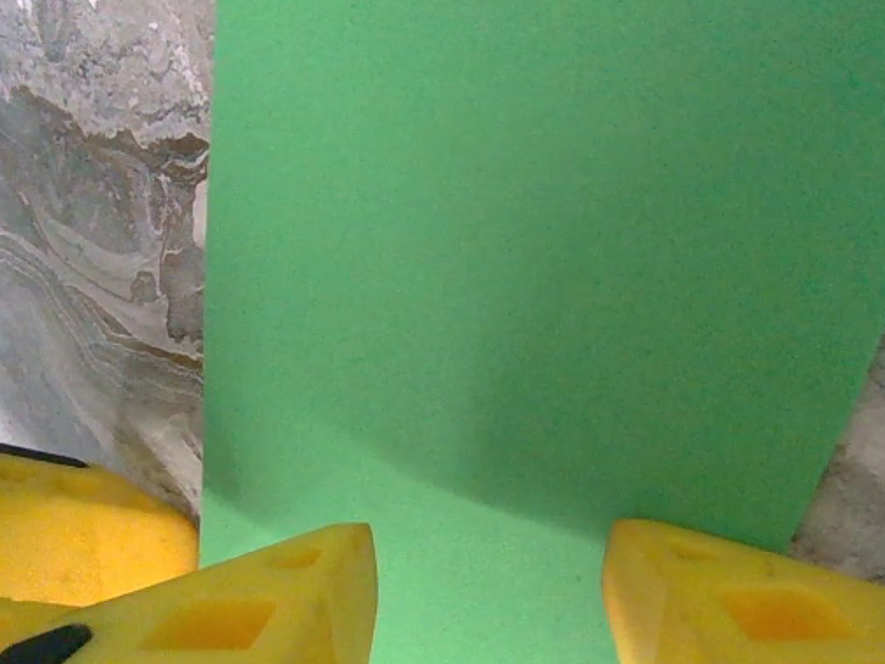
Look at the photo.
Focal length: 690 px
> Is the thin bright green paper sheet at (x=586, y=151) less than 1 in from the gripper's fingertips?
nope
